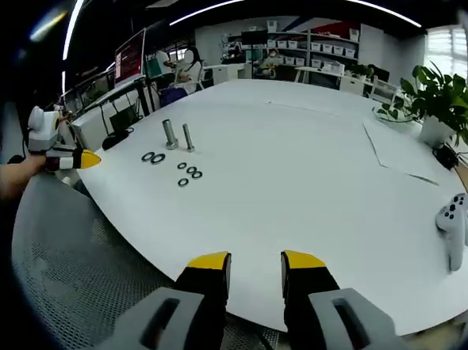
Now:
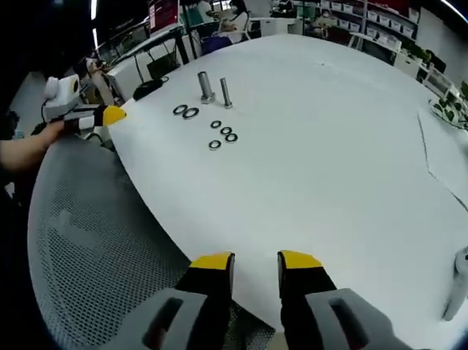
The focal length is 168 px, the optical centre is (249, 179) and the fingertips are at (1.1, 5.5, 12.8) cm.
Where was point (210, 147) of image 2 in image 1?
[179, 185]
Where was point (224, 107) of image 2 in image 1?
[188, 150]
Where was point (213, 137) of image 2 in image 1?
[181, 176]
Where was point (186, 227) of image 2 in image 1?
[167, 254]
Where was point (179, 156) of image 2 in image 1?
[152, 195]
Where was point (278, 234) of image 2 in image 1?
[260, 245]
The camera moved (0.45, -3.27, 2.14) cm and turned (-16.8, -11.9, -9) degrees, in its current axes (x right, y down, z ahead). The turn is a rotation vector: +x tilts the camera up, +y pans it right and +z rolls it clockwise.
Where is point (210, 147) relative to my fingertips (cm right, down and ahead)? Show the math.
Match in image 1: (179, 185)
Lens distortion: small
With the camera's turn undone = (179, 185) rotated by (16.8, 11.9, 9) degrees = (219, 128)
Shift in y = 128 − 147 = -19 px
Pixels from centre = 128 − 179 = -51 px
Depth = (focal length × move down − pixels from centre × move ahead) / shift = (168 × (-3.27) − (-51) × 2.14) / (-19) = (-549.36 − (-109.14)) / (-19) = -440.22 / (-19) = 23.2 cm
Right of the camera ≈ -5.6 cm
Down from the camera ≈ -4.5 cm
From the fingertips = (right, down, depth) − fingertips = (-5.6, -4.5, 23.2) − (1.1, 5.5, 12.8) = (-6.7, -10.0, 10.4) cm
Between the fingers? no
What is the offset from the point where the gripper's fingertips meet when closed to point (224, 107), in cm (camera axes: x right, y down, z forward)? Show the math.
Match in image 1: (188, 150)
Lens distortion: too large to triangulate
Estimated depth ≈ 29.3 cm
Right of the camera ≈ -4.6 cm
Down from the camera ≈ -13.6 cm
From the fingertips = (right, down, depth) − fingertips = (-4.6, -13.6, 29.3) − (1.1, 5.5, 12.8) = (-5.7, -19.1, 16.5) cm
Between the fingers? no
